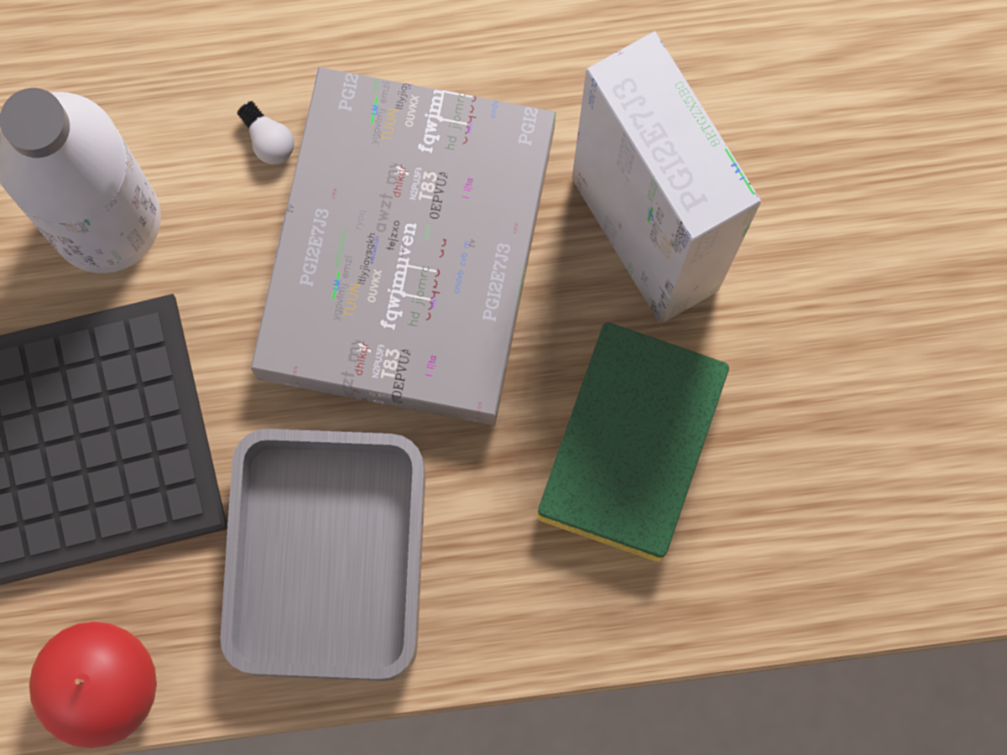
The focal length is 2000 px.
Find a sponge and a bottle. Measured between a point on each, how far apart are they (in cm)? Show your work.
Sponge: at (633, 442), depth ≈ 104.5 cm
Bottle: at (76, 179), depth ≈ 95.7 cm
Difference in the image plane ≈ 30.1 cm
Depth difference = 104.5 - 95.7 = 8.8 cm
Total distance = √(difference in the image plane² + depth difference²) = √(30.1² + 8.8²) = 31.4 cm
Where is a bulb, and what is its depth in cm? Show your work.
Position in the image: (266, 134)
Edges: (252, 100), (282, 161)
Size in the image = √((282 - 252)² + (161 - 100)²) = 68 px
Real size ≈ 3.9 cm
Distance = focal length × real size / size in the image = 2000 × 3.9 / 68 = 114.7 cm
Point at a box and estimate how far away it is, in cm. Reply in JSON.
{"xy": [660, 178], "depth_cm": 91.3}
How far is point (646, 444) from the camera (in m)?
1.044
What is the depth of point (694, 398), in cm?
104.9
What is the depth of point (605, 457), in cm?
104.3
